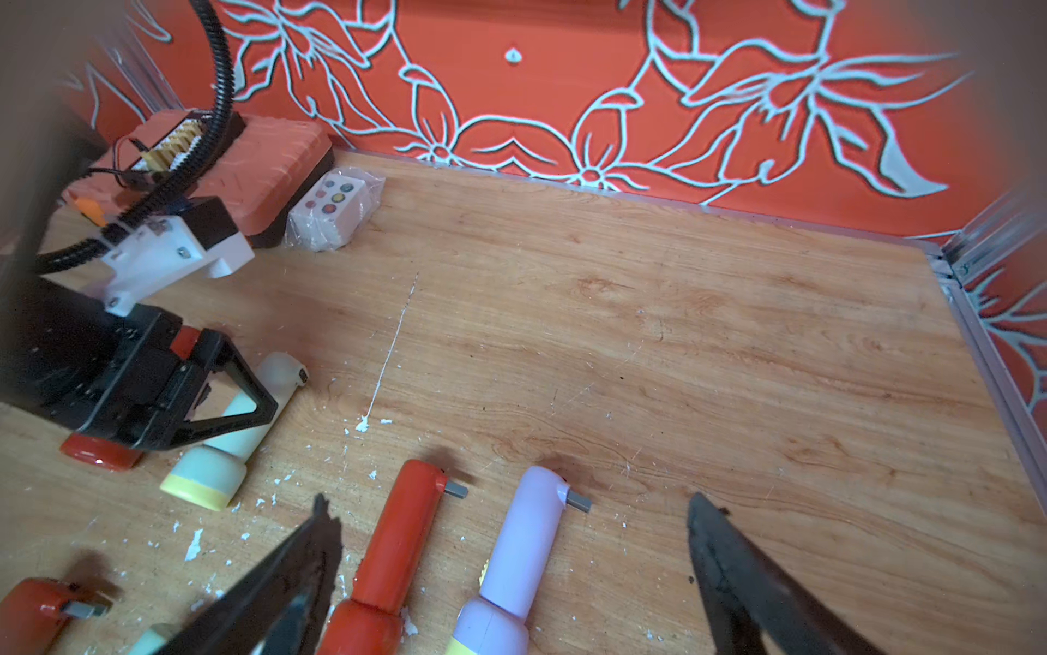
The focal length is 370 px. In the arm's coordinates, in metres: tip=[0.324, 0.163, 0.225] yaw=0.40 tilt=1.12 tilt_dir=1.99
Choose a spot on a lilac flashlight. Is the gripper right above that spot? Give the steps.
Lilac flashlight: pixel (522, 545)
Where the gripper would land: (521, 586)
Offset right in the picture ≈ 0.001 m
Offset up in the picture ≈ 0.022 m
Picture right, in the arm's axes = (cos(yaw), sin(yaw)) = (cos(0.40), sin(0.40)) = (0.921, 0.389)
Picture up, in the arm's axes = (-sin(yaw), cos(yaw)) = (-0.389, 0.921)
Move = offset right × picture right + offset up × picture up = 0.001 × (0.921, 0.389) + 0.022 × (-0.389, 0.921) = (-0.008, 0.021) m
Target = tip + move = (0.324, 0.163) + (-0.008, 0.021) = (0.316, 0.184) m
Distance to move = √((-0.008)² + 0.021²) = 0.022 m
Lined up (within 0.02 m)? 0.022 ≥ 0.02, so no
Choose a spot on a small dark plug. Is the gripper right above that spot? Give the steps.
Small dark plug: pixel (301, 373)
Where the gripper would land: (521, 586)
Offset right in the picture ≈ -0.208 m
Offset up in the picture ≈ 0.157 m
Picture right, in the arm's axes = (cos(yaw), sin(yaw)) = (cos(0.40), sin(0.40)) = (0.921, 0.389)
Picture up, in the arm's axes = (-sin(yaw), cos(yaw)) = (-0.389, 0.921)
Move = offset right × picture right + offset up × picture up = -0.208 × (0.921, 0.389) + 0.157 × (-0.389, 0.921) = (-0.253, 0.064) m
Target = tip + move = (0.324, 0.163) + (-0.253, 0.064) = (0.071, 0.227) m
Distance to move = √((-0.253)² + 0.064²) = 0.261 m
Lined up (within 0.02 m)? 0.261 ≥ 0.02, so no
